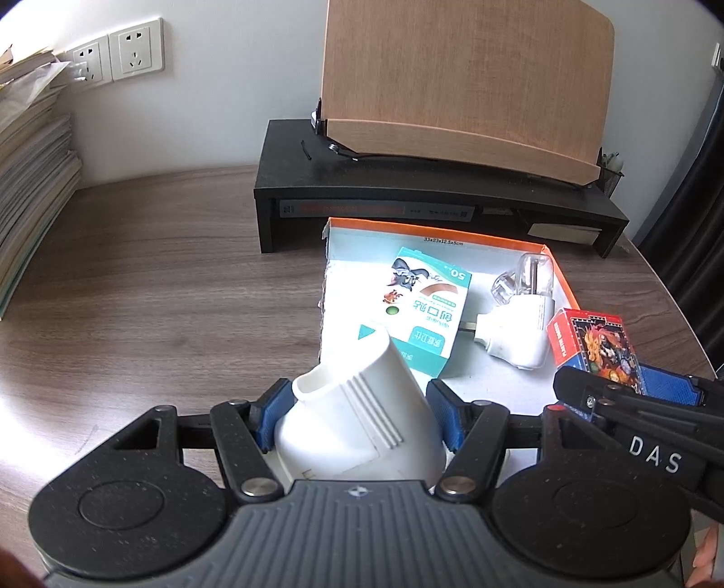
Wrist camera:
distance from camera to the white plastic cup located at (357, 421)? Roughly 9.0 cm from the viewpoint.
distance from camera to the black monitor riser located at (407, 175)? Roughly 31.4 cm from the viewpoint.
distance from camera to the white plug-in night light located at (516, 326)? Roughly 24.3 cm from the viewpoint.
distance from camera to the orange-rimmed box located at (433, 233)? Roughly 30.4 cm from the viewpoint.
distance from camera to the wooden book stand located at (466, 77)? Roughly 28.9 cm from the viewpoint.
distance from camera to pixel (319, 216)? Roughly 37.1 cm from the viewpoint.
